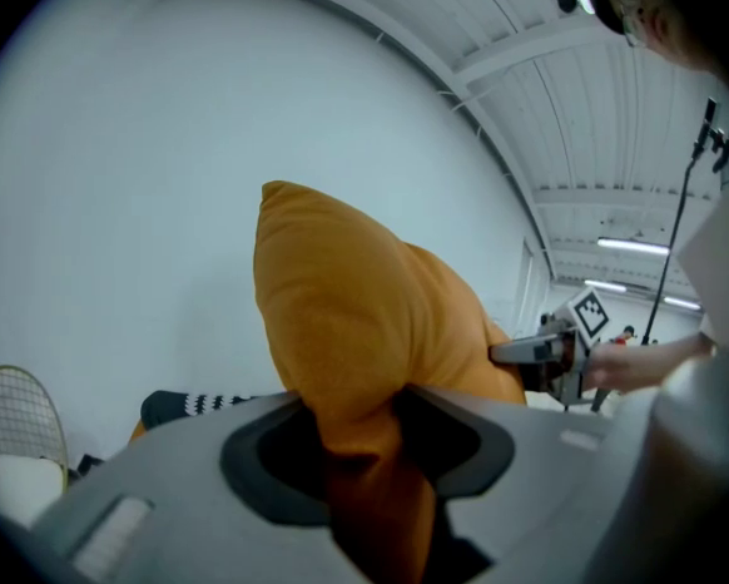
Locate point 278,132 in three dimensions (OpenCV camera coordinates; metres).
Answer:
(-0.391, -0.739, 0.673)

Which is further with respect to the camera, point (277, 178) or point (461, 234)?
point (461, 234)

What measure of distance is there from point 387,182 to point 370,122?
38.5 centimetres

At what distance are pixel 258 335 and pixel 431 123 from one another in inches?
72.50

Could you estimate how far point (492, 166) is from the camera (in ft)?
5.587

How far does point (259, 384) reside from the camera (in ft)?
2.726

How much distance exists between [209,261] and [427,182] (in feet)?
4.500

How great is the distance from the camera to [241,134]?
0.591 meters

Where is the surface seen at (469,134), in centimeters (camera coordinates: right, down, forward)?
(102.8, -154.2, 140.3)

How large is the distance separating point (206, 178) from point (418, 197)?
1185mm

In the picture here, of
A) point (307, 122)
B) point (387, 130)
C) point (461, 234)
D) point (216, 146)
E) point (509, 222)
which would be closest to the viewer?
point (216, 146)

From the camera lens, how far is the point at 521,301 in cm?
312.5

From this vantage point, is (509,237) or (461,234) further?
(509,237)

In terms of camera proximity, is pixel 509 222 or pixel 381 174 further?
pixel 509 222

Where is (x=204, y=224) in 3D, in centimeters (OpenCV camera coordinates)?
(-64.3, -27.4, 60.4)

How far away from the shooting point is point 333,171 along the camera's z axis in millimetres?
853

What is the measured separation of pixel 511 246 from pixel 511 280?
0.506 m

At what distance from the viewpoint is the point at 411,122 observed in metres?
1.035

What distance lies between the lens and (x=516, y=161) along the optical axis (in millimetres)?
1627

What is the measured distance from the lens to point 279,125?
667 mm

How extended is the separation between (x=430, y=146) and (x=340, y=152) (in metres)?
0.770

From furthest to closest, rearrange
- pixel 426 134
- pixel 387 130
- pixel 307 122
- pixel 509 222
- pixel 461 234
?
1. pixel 509 222
2. pixel 461 234
3. pixel 426 134
4. pixel 387 130
5. pixel 307 122

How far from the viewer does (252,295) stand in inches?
30.15
